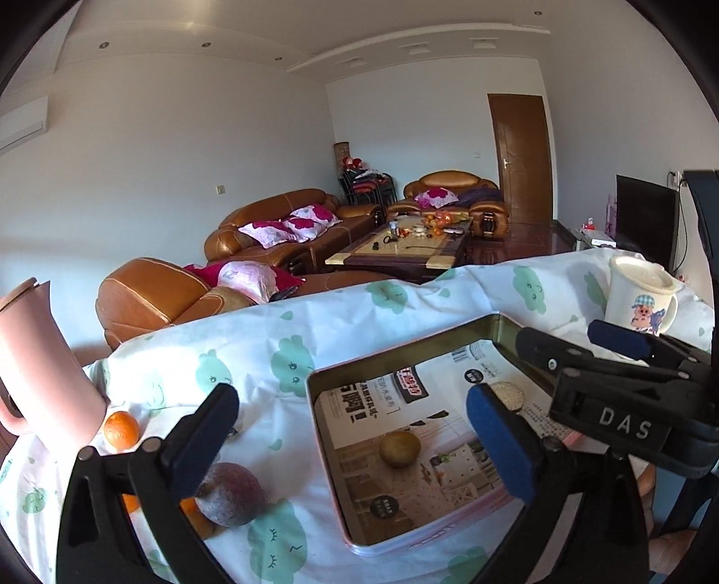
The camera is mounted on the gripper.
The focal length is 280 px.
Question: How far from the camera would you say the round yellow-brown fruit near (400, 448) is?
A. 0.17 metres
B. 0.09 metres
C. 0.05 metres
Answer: A

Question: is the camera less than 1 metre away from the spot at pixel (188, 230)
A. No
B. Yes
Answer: A

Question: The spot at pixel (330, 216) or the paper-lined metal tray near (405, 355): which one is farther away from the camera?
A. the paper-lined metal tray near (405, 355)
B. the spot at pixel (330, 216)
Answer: B

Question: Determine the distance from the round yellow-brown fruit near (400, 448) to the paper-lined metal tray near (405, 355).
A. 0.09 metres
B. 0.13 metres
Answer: A

